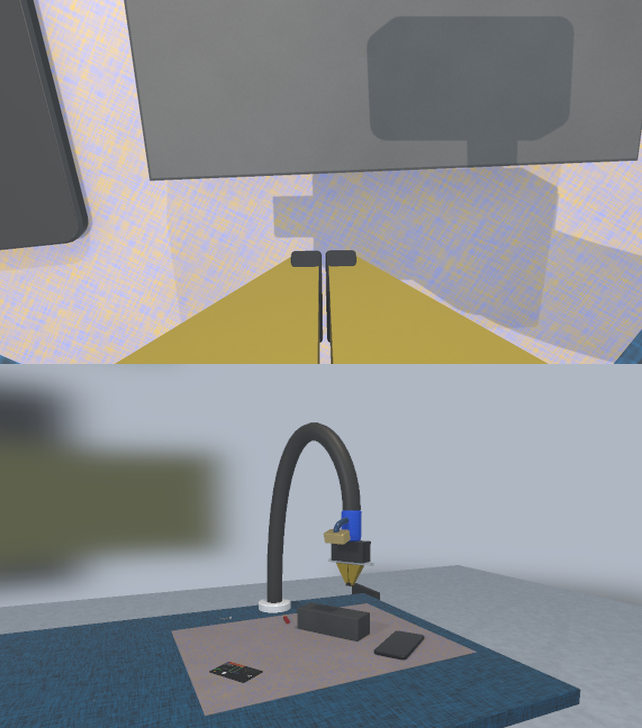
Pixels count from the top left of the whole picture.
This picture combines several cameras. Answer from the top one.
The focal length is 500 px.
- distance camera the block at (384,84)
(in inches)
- 6.3 inches.
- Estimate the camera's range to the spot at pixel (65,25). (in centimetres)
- 20.4 centimetres.
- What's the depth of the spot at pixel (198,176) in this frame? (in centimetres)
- 16.8 centimetres.
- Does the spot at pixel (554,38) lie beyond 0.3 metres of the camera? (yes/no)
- No.
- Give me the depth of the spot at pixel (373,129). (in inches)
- 6.4 inches.
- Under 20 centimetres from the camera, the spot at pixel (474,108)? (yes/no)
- Yes.
